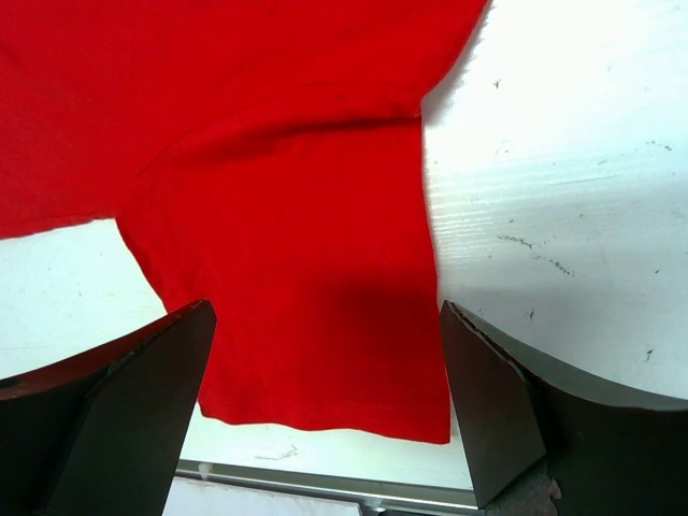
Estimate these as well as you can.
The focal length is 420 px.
Depth reading at pixel <213, 479> (millimetres)? Just the number.
304

Which is more close to camera, pixel <186, 403> or pixel <297, 414>?
pixel <186, 403>

Quick one: depth of pixel <277, 319> (millimetres)? Just the number.
240

Pixel <5, 163> is how far from the camera (millimetres)? Just the number.
275

distance from camera to pixel <318, 417> (millimetres)? Just the number.
249

Along the viewing direction, how far away is pixel <657, 59> (millimetres)? Just the number.
153

